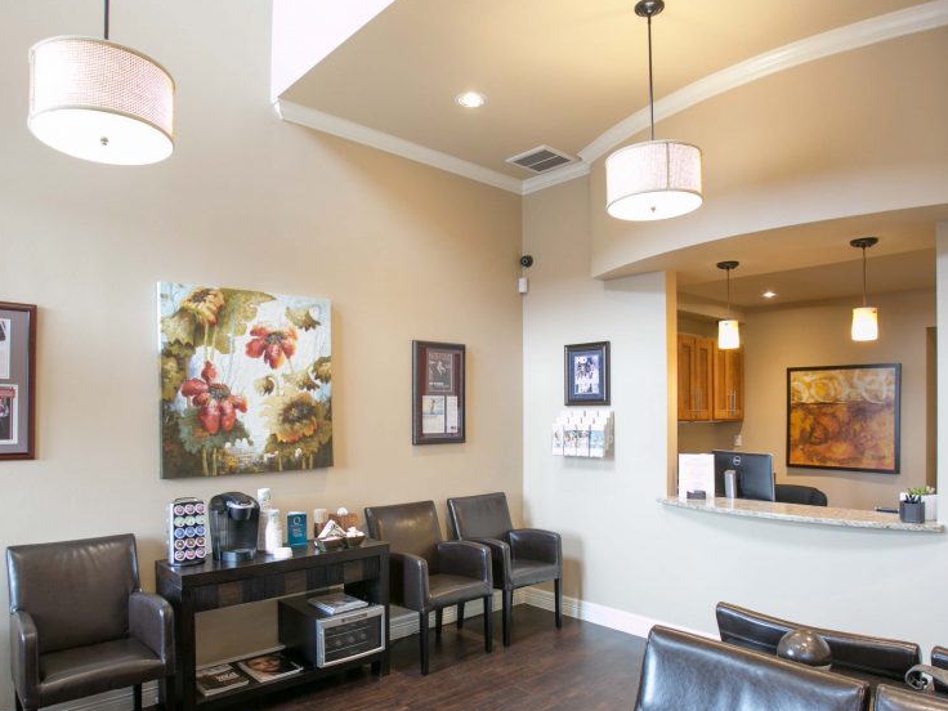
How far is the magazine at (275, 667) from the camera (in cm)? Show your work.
Edge pixels: (238, 662), (304, 669)
Physical size: about 35.8 cm
Size in pixels = sqrt((304 - 238)^2 + (669 - 662)^2) = 66 px
Focal length: about 640 px
Distance = focal length * physical size / size in pixels = 640 * 35.8 / 66 = 347.2 cm
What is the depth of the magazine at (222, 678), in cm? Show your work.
Edge pixels: (197, 690), (246, 675)
Physical size: about 26.4 cm
Size in pixels = sqrt((246 - 197)^2 + (690 - 675)^2) = 51 px
Distance = focal length * physical size / size in pixels = 640 * 26.4 / 51 = 331.3 cm
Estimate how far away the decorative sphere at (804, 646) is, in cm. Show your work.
Edge pixels: (777, 644), (831, 659)
Physical size: about 15.0 cm
Size in pixels = sqrt((831 - 777)^2 + (659 - 644)^2) = 56 px
Distance = focal length * physical size / size in pixels = 640 * 15.0 / 56 = 171.4 cm
